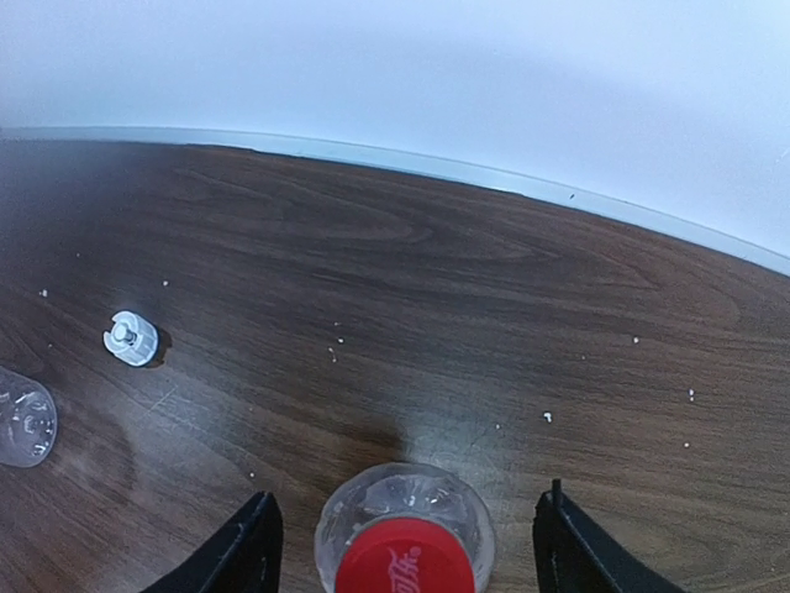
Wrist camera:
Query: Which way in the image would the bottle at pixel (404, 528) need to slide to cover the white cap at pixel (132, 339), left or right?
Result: left
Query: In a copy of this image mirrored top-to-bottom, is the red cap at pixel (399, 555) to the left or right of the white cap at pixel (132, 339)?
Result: right
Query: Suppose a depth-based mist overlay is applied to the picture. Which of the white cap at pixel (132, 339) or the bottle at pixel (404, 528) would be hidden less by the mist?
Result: the bottle
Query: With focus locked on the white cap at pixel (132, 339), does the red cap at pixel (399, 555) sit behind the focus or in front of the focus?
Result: in front of the focus
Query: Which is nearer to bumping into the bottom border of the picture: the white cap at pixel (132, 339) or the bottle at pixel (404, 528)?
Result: the bottle
